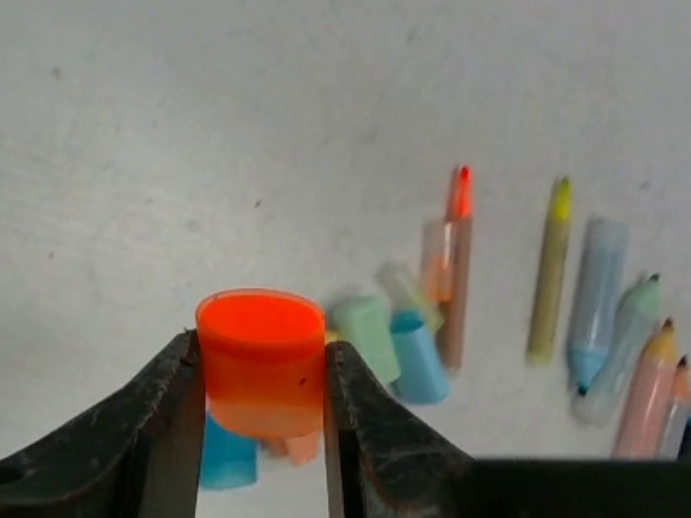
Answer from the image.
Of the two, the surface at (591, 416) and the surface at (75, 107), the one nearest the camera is the surface at (75, 107).
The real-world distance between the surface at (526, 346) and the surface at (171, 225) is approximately 0.212 m.
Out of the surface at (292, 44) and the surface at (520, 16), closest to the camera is the surface at (292, 44).
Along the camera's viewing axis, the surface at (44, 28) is 0.243 m out.
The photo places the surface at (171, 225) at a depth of 0.271 m.
